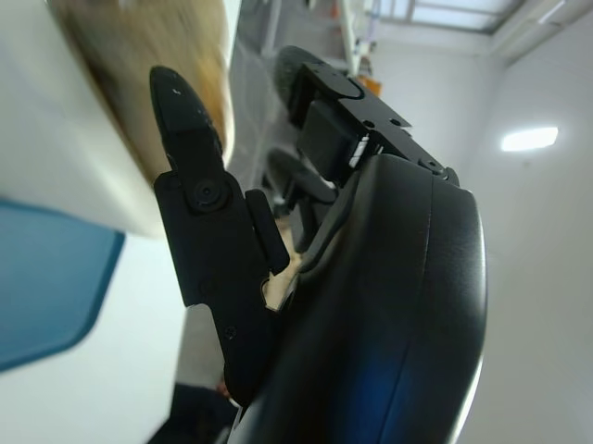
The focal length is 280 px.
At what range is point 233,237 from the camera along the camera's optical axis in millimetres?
76

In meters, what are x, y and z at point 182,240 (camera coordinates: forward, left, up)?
(0.075, 0.028, -0.006)

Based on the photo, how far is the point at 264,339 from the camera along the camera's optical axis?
0.071 metres

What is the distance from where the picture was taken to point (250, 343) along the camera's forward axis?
2.77 inches

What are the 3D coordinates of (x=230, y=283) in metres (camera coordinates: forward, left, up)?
(0.073, 0.015, -0.018)

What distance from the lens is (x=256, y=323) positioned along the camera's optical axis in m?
0.072

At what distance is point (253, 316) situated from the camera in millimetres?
72

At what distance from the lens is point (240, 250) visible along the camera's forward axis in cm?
7.5

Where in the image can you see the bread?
(176, 35)

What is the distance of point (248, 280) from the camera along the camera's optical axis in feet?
0.242

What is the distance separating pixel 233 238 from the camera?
76 millimetres
